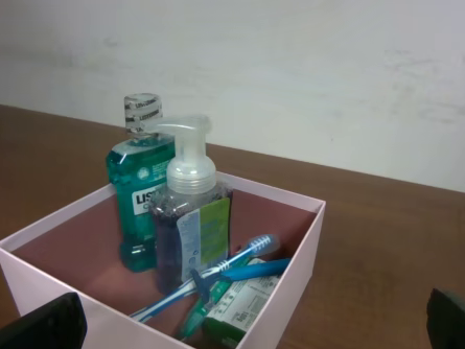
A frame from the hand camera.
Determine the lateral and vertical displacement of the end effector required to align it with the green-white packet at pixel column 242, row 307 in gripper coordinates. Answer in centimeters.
Left 0.5 centimeters, down 14.1 centimeters
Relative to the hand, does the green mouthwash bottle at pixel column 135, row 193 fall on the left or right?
Left
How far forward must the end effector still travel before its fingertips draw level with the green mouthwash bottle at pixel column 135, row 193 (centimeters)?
20.6 centimeters
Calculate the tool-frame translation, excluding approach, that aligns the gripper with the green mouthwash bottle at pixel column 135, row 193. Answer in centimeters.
Left 10.4 centimeters, down 6.3 centimeters
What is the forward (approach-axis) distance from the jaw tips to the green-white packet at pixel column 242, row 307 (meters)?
0.147 meters
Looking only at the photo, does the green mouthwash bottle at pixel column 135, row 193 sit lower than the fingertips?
No
